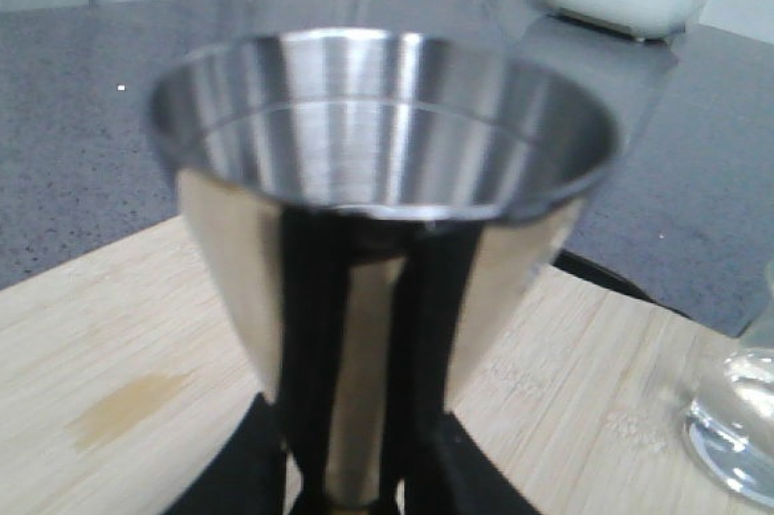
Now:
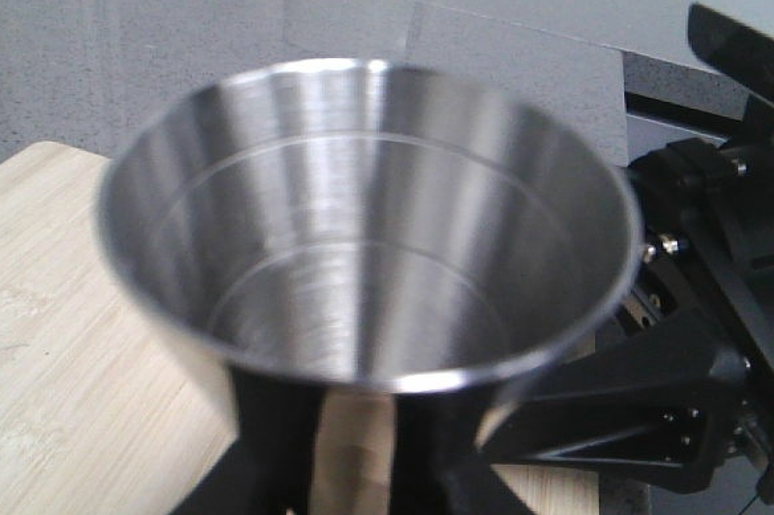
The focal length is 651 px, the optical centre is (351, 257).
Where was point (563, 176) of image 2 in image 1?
moved
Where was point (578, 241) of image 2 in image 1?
moved
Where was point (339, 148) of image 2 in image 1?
moved
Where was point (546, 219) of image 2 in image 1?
moved
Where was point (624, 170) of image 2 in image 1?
out of view
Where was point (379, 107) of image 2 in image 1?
moved
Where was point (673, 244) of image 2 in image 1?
out of view
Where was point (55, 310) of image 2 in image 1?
hidden
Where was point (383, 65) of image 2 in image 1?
moved
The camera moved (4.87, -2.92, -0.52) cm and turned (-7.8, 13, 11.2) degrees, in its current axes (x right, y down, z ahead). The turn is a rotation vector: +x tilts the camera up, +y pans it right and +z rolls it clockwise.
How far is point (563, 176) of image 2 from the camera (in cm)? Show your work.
In image 1: it moved, so can't triangulate
Depth ≈ 8.7 cm
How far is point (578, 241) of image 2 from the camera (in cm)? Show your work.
In image 1: it moved, so can't triangulate
Depth ≈ 8.5 cm
